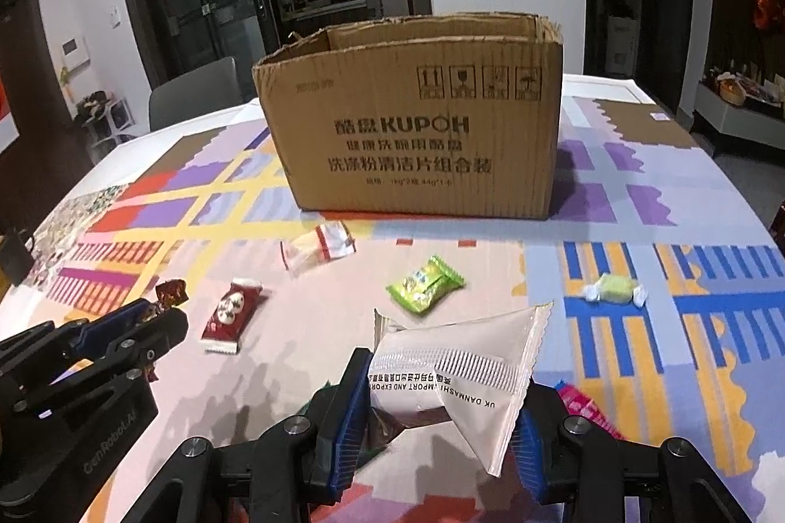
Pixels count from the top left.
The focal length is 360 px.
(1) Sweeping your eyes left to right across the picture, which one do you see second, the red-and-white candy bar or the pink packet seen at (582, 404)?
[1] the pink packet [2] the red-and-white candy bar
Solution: 1
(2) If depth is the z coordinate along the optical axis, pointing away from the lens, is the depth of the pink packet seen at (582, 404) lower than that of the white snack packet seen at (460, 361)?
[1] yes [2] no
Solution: 2
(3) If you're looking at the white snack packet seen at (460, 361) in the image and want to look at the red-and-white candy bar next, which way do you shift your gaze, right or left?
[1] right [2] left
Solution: 2
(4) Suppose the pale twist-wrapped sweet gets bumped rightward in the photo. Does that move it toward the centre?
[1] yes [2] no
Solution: 2
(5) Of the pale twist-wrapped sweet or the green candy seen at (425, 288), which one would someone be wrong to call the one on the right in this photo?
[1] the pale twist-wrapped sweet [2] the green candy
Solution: 2
